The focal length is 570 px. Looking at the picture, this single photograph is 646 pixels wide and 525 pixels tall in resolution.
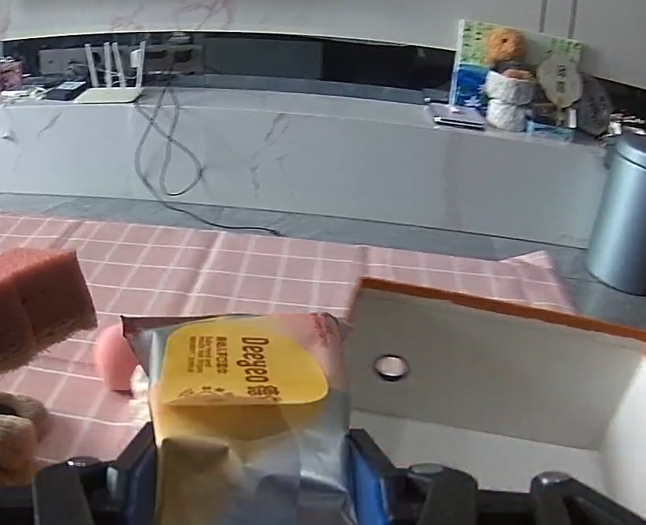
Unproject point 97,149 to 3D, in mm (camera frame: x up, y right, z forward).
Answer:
(353, -676, 1662)

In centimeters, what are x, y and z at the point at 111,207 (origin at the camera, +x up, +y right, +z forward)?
(17.3, -64.0, 169.7)

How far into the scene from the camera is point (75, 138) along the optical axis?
1.650m

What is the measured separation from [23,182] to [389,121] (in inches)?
46.15

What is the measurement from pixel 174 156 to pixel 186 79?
30.5cm

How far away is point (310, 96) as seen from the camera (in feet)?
5.738

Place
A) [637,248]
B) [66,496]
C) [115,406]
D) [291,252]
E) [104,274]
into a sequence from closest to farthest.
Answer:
1. [66,496]
2. [115,406]
3. [104,274]
4. [291,252]
5. [637,248]

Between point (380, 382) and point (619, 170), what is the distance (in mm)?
1278

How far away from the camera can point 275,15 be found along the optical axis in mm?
1687

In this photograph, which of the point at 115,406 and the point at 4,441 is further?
the point at 115,406

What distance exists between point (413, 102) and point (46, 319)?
1.707 m

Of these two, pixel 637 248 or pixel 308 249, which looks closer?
pixel 308 249

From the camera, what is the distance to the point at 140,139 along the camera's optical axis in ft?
5.384

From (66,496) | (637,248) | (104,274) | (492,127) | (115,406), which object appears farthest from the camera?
(492,127)

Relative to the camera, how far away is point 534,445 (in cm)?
40.9

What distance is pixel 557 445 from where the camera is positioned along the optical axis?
410 mm

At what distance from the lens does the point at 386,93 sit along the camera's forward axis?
177.8 centimetres

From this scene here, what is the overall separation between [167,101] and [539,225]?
114.5 centimetres

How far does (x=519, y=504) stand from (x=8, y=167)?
1.971 meters

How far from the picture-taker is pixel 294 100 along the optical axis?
1.681m

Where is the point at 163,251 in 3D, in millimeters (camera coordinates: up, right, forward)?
(14, -176, 633)

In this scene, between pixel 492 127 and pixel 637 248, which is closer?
pixel 637 248

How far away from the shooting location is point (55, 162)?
169.1 centimetres
